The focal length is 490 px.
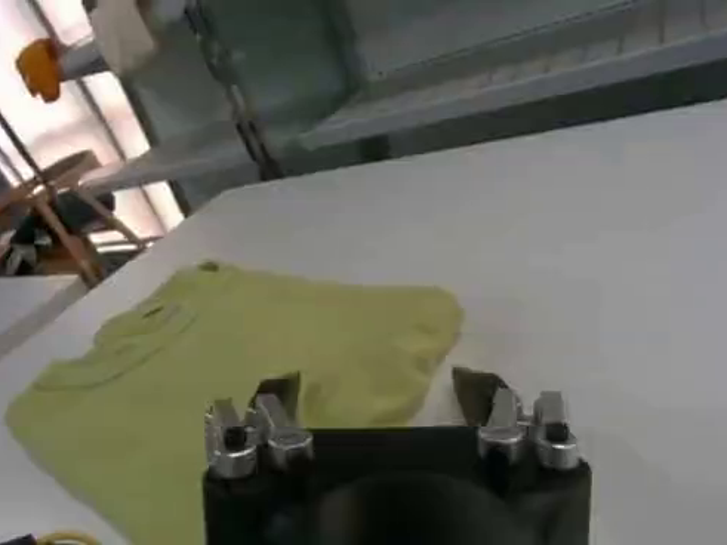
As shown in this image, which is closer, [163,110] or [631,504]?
[631,504]

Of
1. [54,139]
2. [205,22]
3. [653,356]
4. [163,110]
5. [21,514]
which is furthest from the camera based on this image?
[54,139]

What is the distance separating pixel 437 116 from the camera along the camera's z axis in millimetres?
955

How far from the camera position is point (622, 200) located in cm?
31.3

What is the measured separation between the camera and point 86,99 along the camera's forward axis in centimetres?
229.3

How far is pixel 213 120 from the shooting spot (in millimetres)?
1712

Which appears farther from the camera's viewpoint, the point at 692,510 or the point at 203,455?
the point at 203,455

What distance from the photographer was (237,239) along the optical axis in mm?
516

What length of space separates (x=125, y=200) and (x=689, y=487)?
272.7 cm

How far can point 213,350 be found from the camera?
0.34 meters

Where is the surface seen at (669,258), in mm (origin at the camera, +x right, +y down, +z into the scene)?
(159, -7, 251)

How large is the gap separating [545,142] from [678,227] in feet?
0.62

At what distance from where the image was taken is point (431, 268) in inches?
12.90

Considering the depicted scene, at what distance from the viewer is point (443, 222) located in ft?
1.24

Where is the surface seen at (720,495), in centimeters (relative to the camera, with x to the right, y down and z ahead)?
(11.3, 7.1, 15.2)

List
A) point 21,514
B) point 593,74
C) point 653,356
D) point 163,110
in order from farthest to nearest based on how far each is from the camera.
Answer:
point 163,110, point 593,74, point 21,514, point 653,356

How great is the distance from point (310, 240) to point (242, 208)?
0.663 ft

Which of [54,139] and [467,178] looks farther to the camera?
[54,139]

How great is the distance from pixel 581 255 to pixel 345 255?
0.18 m

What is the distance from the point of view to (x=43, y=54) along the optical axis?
1398 millimetres

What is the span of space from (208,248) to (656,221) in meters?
0.42

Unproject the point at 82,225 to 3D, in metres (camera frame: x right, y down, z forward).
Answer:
(-1.355, -0.223, 2.367)

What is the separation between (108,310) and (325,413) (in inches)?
13.10
